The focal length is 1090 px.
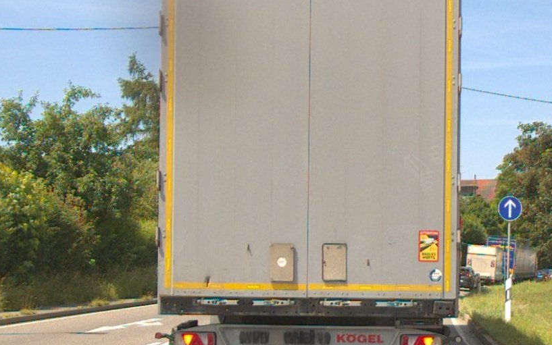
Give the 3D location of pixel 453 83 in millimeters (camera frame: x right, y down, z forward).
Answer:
(1488, -712, 9114)

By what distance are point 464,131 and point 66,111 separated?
94.1 ft

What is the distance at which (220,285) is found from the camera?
9.14 meters

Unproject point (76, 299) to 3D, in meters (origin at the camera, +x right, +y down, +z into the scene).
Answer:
(-5.46, 3.33, 30.40)

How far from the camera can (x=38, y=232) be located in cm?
2795

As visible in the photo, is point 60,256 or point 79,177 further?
point 79,177

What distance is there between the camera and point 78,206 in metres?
34.0

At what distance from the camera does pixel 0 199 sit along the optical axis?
90.1 ft

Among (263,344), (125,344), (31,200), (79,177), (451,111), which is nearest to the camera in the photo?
(451,111)

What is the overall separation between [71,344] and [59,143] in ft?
55.4

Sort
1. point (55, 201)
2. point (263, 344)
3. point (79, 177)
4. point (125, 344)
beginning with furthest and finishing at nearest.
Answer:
point (79, 177) → point (55, 201) → point (125, 344) → point (263, 344)

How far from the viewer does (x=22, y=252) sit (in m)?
27.9

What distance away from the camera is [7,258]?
27532 mm

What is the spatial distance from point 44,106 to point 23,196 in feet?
31.1

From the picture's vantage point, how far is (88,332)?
824 inches

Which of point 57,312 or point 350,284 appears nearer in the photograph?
point 350,284

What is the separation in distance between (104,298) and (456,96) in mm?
24661

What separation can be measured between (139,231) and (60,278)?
7.82 m

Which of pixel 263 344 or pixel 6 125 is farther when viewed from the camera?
pixel 6 125

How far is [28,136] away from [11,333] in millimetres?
15759

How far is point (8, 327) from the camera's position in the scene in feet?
72.2

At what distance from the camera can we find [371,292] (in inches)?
363

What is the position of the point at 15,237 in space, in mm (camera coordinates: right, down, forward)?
(-6407, 1551, 27568)
